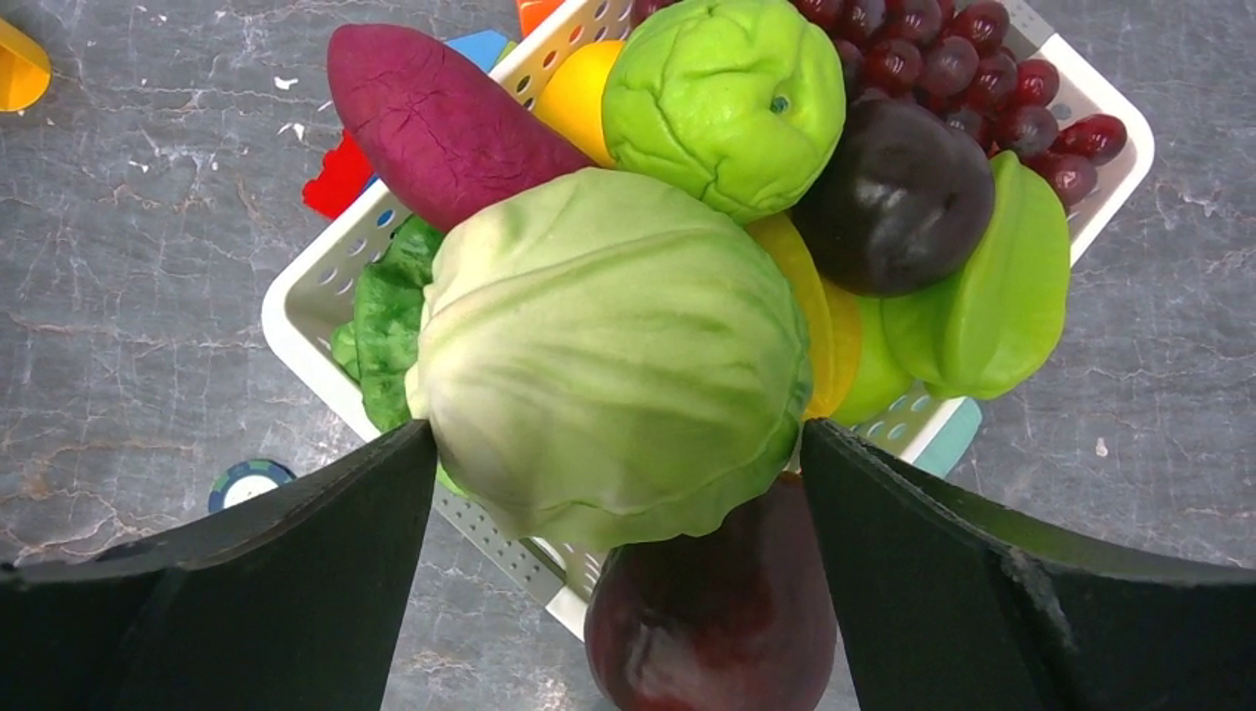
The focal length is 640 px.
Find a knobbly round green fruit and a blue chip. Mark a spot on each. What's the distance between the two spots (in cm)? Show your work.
Knobbly round green fruit: at (726, 95), depth ≈ 15.9 cm
Blue chip: at (255, 474), depth ≈ 28.8 cm
Difference across the image ≈ 22.6 cm
Depth difference = 28.8 − 15.9 = 12.9 cm
Straight-line distance = √(difference across the image² + depth difference²) = √(22.6² + 12.9²) = 26.0 cm
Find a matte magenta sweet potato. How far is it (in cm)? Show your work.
Position in the image: (459, 148)
Edges: (389, 187), (484, 72)
Span in the image = √((484 − 389)² + (187 − 72)²) = 149 px
Real span ≈ 4.4 cm
Depth = focal length × real span / span in the image = 640 × 4.4 / 149 = 18.9 cm
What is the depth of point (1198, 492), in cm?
33.2
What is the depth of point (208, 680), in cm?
6.8
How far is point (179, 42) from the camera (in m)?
0.307
